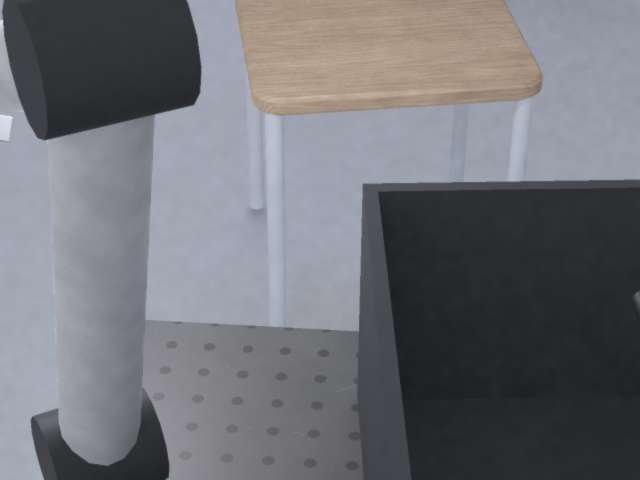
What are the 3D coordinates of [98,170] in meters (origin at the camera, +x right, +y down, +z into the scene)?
(-0.116, -0.036, 0.723)

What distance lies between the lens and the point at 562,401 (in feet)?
3.886

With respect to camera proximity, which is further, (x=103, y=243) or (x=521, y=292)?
(x=521, y=292)

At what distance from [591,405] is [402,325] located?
0.185m

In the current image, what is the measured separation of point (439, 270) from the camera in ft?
3.621

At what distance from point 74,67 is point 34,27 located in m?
0.026

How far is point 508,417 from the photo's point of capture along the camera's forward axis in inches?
46.00

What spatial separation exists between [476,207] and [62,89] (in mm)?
482

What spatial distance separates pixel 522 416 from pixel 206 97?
1.850 m

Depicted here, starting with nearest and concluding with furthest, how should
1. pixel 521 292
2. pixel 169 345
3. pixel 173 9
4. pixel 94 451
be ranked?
pixel 173 9
pixel 94 451
pixel 521 292
pixel 169 345

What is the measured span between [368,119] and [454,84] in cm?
81.1

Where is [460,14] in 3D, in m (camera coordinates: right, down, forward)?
(0.227, -0.364, 2.224)

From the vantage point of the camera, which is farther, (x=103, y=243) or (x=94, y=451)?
(x=94, y=451)

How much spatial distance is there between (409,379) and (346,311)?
3.832 ft

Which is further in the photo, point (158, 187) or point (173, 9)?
point (158, 187)

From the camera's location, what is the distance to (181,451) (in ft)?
3.736

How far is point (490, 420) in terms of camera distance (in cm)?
116.5

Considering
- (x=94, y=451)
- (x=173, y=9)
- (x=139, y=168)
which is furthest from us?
(x=94, y=451)

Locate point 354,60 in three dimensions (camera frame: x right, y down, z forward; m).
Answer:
(0.053, -0.273, 2.099)

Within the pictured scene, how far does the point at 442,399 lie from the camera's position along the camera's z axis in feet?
3.891

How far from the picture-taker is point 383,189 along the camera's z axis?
105.9cm

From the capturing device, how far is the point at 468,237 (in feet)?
3.560

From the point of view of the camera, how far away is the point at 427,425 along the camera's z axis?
116.0 centimetres
